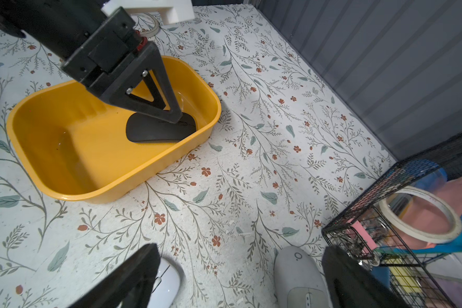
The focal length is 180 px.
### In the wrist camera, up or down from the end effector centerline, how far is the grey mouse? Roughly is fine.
down: 0.16 metres

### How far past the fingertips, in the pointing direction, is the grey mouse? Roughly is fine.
0.07 metres

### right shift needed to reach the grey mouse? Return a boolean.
true

